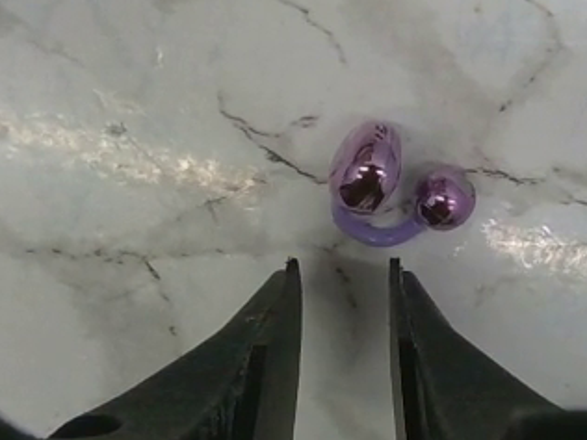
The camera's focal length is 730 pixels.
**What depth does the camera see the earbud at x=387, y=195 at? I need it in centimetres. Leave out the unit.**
14.3

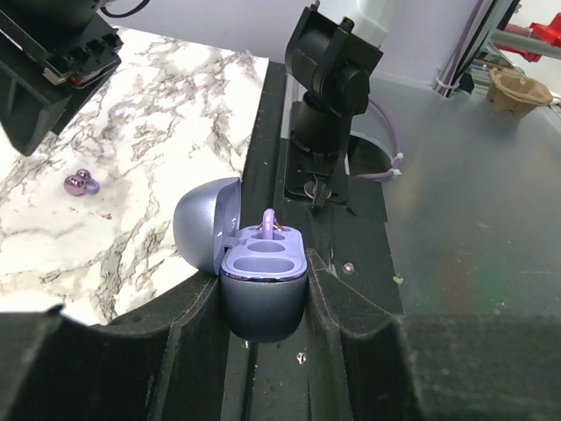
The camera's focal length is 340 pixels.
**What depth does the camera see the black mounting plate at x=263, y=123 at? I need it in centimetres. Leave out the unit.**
45.7

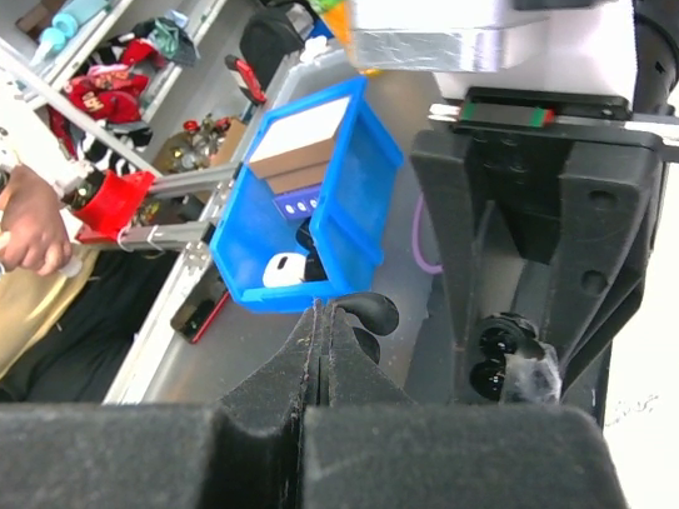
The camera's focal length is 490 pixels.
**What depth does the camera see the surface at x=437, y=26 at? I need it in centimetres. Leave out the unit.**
10.6

